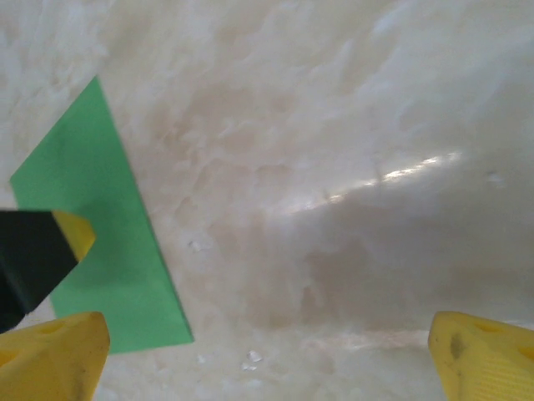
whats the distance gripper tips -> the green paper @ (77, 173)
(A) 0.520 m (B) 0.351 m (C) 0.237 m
C

